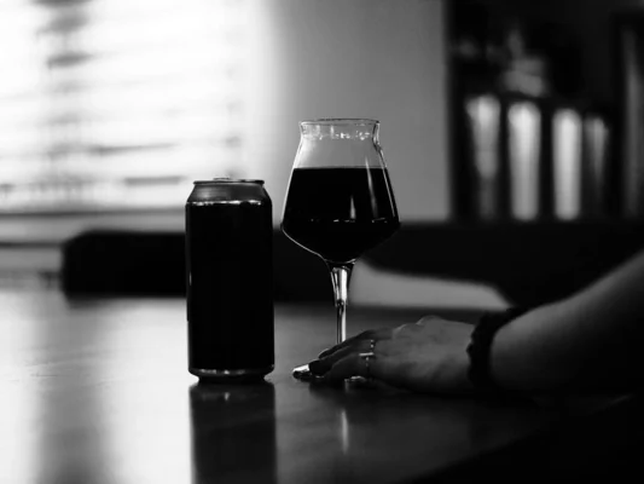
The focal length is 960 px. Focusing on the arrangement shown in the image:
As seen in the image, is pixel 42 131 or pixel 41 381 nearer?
pixel 41 381

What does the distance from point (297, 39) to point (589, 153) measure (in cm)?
223

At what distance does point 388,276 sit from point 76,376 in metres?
1.74

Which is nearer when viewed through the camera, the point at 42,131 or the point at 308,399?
the point at 308,399

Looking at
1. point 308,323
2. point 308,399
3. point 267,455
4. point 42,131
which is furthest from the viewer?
point 42,131

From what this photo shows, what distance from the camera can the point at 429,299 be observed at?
258 cm

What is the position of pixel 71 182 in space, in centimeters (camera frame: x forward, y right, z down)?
(478, -123, -30)

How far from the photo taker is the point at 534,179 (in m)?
4.83

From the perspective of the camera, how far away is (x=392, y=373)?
0.85m

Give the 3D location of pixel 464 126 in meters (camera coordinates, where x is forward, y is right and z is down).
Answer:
(3.96, 0.59, -0.47)

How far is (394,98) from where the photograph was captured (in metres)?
3.86

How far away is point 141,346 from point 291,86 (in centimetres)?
305

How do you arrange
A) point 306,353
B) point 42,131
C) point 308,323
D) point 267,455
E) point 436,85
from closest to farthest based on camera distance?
point 267,455 < point 306,353 < point 308,323 < point 436,85 < point 42,131

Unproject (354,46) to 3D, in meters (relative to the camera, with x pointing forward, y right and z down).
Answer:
(3.95, 0.13, -0.80)

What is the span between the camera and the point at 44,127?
190 inches

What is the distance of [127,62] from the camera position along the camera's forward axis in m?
4.53

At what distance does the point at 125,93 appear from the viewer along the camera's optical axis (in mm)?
4561

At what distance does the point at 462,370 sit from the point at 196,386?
25cm

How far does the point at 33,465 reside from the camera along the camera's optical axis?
24.2 inches

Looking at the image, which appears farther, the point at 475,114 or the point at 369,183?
the point at 475,114

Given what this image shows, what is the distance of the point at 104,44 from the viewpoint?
460 centimetres

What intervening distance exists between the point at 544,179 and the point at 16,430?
4.44m

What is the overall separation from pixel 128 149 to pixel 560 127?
2.30 metres
